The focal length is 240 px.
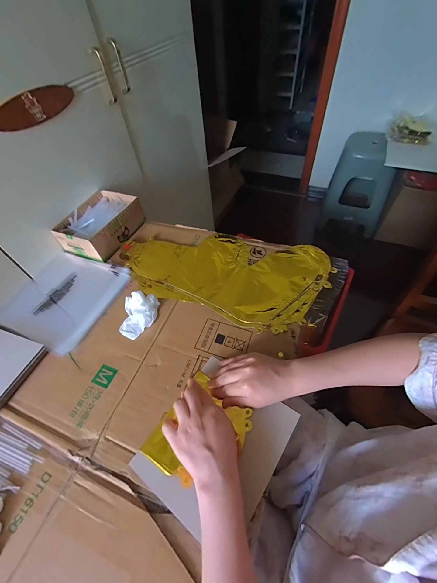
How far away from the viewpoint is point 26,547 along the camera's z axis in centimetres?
29.9

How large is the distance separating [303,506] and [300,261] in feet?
1.529

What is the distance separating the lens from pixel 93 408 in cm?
39.0

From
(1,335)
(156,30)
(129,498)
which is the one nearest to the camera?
(129,498)

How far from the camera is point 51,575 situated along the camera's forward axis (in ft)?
0.925

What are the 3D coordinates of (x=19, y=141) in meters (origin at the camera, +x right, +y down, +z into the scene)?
(-0.469, -0.354, 0.578)

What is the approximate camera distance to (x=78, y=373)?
0.426m

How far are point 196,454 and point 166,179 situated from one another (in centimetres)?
133.5

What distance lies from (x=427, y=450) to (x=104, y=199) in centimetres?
82.2

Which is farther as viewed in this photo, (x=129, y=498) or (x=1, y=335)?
(x=1, y=335)

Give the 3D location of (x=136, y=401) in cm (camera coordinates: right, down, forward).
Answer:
(-13.0, 17.6, 39.1)

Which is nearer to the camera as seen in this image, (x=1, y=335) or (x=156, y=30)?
(x=1, y=335)

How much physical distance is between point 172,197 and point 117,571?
1.420 meters

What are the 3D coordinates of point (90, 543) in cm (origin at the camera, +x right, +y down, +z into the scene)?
(-15.4, 30.2, 29.4)

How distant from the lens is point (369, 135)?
1771 mm

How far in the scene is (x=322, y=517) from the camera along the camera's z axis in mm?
329

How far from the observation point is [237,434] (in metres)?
0.355

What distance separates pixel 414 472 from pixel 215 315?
1.105 ft

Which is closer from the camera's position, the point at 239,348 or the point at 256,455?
the point at 256,455

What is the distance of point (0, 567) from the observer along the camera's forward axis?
0.288 meters

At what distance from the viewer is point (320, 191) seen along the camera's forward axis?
7.464 ft

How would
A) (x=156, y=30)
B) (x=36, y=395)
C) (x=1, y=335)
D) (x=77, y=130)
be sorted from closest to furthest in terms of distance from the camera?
(x=36, y=395) → (x=1, y=335) → (x=77, y=130) → (x=156, y=30)

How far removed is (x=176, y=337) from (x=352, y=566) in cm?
36.3
